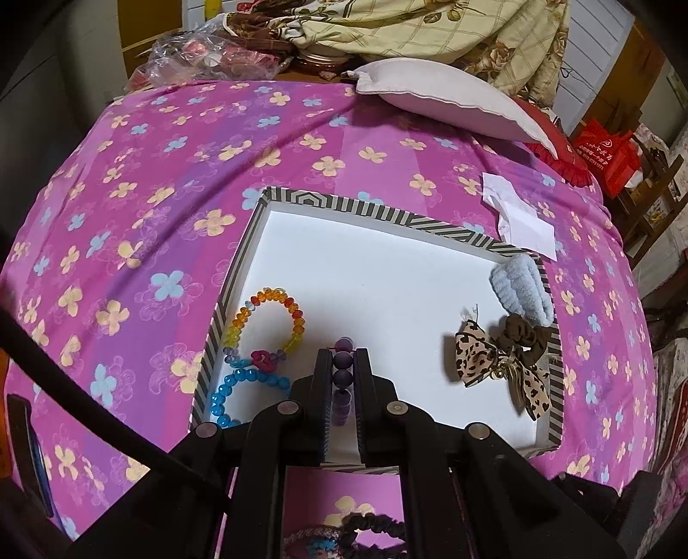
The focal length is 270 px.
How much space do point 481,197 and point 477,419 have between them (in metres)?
0.31

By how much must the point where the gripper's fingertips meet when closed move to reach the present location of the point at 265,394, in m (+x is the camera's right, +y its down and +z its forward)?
(-0.062, 0.048, 0.060)

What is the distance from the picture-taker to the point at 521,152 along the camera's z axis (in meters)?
0.45

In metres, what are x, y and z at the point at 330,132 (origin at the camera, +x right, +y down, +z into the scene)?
(-0.022, -0.243, 0.359)

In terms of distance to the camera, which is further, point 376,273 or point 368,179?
point 368,179

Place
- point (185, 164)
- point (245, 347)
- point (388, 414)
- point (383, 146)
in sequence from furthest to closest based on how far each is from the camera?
point (383, 146)
point (185, 164)
point (245, 347)
point (388, 414)

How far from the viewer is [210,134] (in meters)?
0.33

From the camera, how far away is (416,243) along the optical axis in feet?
0.91

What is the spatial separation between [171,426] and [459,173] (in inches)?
19.22

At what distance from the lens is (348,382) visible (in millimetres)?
115

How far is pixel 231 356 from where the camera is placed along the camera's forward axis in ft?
0.64

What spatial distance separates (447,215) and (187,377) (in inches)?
13.38

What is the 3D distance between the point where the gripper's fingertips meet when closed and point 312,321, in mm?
97

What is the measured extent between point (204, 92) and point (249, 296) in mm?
519

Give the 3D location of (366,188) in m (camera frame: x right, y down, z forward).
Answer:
(0.027, -0.124, 0.310)

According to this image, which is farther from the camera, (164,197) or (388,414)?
(164,197)

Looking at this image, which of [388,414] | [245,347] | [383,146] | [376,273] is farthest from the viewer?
[383,146]

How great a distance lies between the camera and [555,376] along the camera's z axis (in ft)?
0.67

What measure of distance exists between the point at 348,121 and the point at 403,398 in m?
0.42

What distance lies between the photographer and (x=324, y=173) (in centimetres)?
30.9

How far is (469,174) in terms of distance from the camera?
37.1 centimetres

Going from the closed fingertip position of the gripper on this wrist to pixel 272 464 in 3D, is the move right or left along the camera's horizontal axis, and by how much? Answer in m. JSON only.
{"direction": "left", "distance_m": 0.017}

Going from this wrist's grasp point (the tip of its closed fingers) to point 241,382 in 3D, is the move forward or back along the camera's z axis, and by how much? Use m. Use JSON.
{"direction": "forward", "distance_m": 0.060}

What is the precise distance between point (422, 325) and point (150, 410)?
26.2 centimetres

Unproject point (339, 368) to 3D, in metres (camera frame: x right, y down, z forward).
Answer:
(-0.003, 0.037, 0.120)

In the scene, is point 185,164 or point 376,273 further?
point 185,164

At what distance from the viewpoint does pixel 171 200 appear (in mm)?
236
